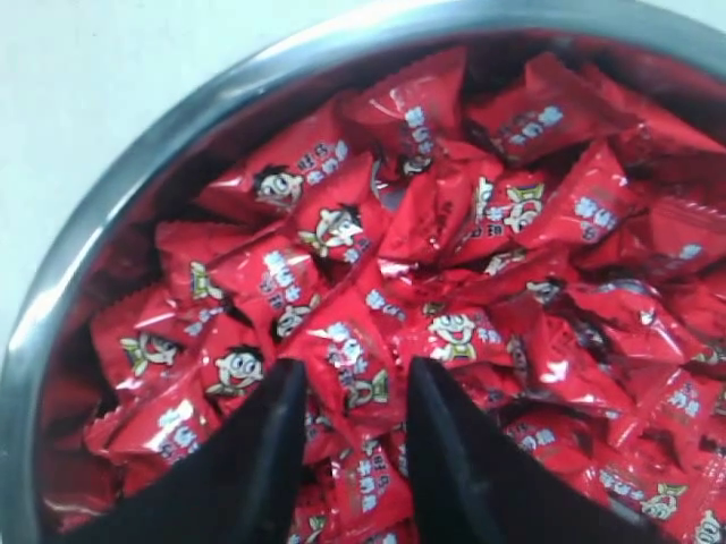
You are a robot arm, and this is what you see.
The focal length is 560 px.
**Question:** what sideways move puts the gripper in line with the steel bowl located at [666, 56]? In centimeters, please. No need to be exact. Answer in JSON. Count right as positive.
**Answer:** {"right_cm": 7}

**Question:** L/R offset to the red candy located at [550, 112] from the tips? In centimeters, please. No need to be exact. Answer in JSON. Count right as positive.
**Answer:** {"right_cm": 4}

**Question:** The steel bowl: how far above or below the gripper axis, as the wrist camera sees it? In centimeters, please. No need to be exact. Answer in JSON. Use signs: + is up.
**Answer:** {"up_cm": 7}

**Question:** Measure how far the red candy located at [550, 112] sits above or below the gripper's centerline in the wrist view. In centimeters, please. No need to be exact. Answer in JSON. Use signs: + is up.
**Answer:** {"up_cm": 6}

